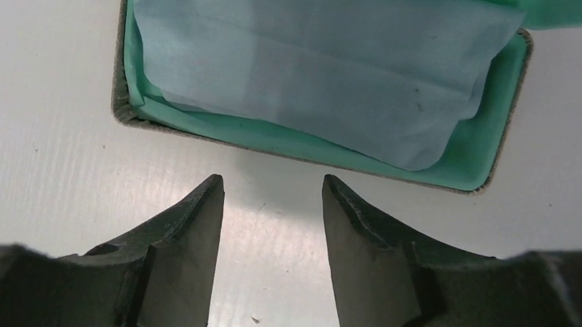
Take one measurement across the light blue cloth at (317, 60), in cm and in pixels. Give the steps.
Real size ≈ 14.2 cm
Edge pixels: (139, 27), (481, 92)
Size in pixels = √((481 - 139)² + (92 - 27)²) = 348 px
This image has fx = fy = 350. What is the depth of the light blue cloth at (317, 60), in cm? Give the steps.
Depth = focal length × real size / size in pixels = 350 × 14.2 / 348 = 14.3 cm
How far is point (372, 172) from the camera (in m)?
0.15
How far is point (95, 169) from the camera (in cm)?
17.4
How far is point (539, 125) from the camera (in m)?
0.15
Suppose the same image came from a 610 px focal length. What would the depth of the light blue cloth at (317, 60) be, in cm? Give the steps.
Depth = focal length × real size / size in pixels = 610 × 14.2 / 348 = 24.9 cm
